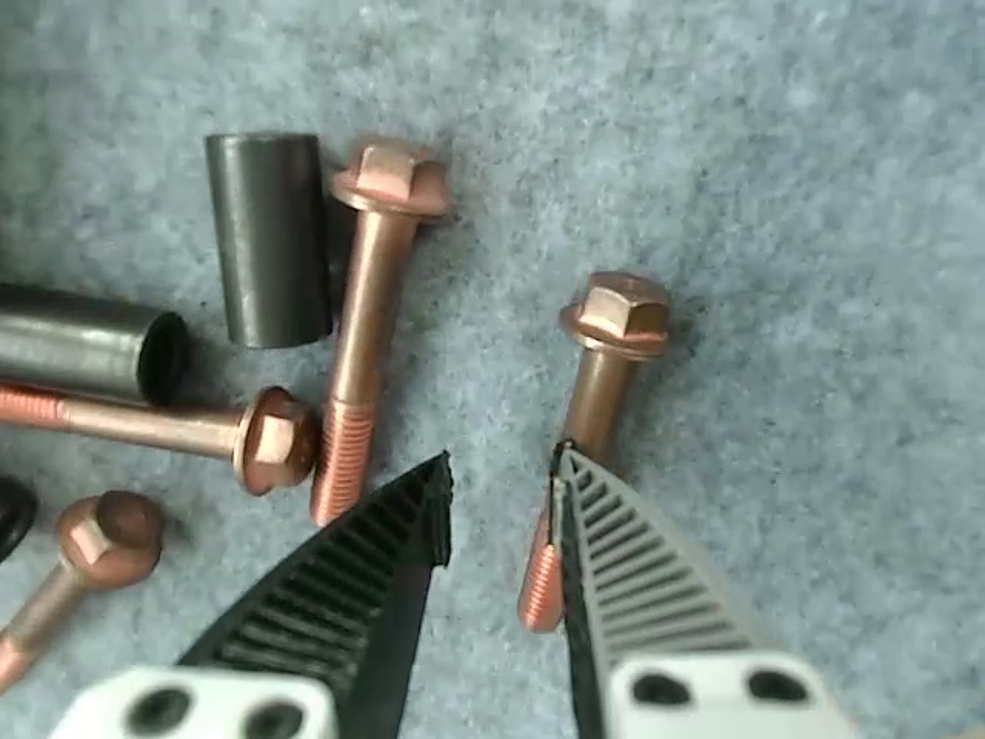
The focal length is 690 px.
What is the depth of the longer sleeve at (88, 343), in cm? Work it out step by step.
Physical size ≈ 1.8 cm
Edge pixels: (80, 394), (96, 297)
Size in pixels = √((96 − 80)² + (394 − 297)²) = 98 px
Depth = focal length × physical size / size in pixels = 690 × 1.8 / 98 = 12.7 cm
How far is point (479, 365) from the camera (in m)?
0.132
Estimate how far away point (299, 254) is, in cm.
11.4
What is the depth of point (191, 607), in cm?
15.8
